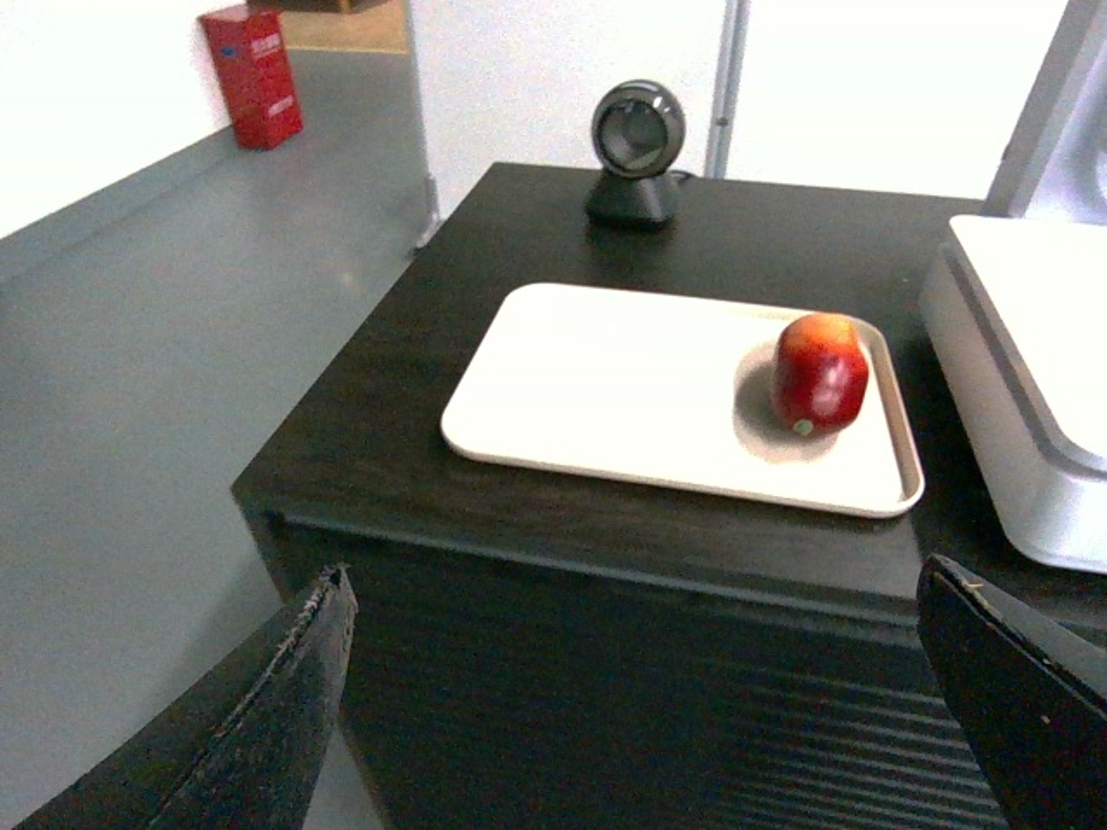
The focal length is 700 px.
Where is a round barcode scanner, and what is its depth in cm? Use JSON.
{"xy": [640, 116], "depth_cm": 67.1}
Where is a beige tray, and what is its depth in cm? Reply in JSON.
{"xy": [590, 381], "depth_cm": 51.6}
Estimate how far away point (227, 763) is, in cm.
7.0
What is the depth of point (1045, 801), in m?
0.08
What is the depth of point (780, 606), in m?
0.40
